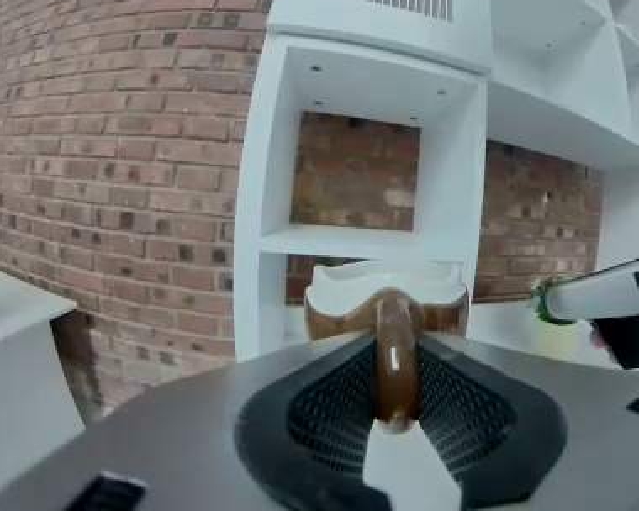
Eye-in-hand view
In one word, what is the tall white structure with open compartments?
Shelf
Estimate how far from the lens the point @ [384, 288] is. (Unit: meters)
approximately 0.121 m
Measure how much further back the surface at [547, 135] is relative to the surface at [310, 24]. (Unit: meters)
approximately 0.126 m
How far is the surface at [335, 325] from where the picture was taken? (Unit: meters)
approximately 0.128 m
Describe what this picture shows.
A gripper with black, textured fingers is at a glossy brown and white object on a grey surface, with white shelving and a brick wall behind.
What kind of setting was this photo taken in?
Indoors, beside a brick wall
